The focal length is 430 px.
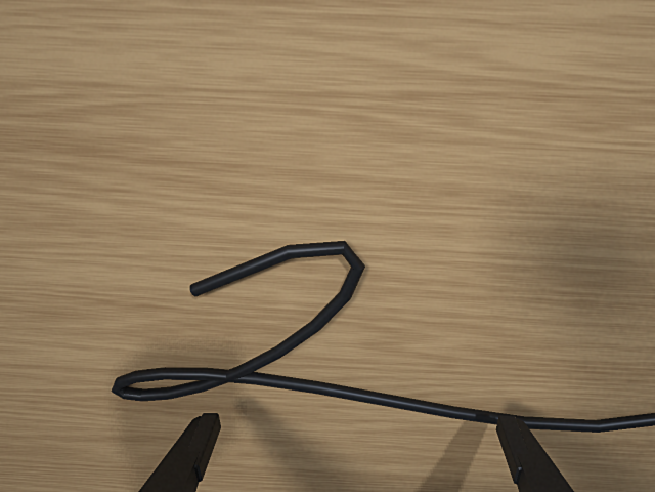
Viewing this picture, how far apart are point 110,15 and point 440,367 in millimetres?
139

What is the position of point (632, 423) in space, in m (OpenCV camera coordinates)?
(0.110, 0.064, 0.147)

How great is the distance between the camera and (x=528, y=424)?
0.151m

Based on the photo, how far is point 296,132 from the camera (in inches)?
4.54

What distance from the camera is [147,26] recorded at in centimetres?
10.7

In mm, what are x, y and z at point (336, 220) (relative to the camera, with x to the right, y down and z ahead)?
(3, -7, 126)

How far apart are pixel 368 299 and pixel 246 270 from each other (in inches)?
1.55

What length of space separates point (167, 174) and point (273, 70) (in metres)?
0.042

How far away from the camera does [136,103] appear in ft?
0.381

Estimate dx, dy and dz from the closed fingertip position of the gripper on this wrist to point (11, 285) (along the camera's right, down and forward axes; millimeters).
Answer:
(-112, -45, 6)

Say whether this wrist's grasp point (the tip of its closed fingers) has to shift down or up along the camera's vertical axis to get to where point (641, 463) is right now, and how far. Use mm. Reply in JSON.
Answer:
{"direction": "down", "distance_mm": 28}

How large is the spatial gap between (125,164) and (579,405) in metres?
0.170

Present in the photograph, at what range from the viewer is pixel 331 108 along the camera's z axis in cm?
11.1

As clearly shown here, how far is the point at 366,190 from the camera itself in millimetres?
121

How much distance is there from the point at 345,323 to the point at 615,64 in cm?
10.4

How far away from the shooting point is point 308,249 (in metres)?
0.127

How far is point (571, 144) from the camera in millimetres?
109

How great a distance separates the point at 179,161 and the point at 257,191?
22 millimetres

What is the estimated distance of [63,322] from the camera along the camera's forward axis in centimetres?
15.4

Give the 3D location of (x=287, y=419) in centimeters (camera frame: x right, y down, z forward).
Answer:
(-1.5, 6.6, 16.7)
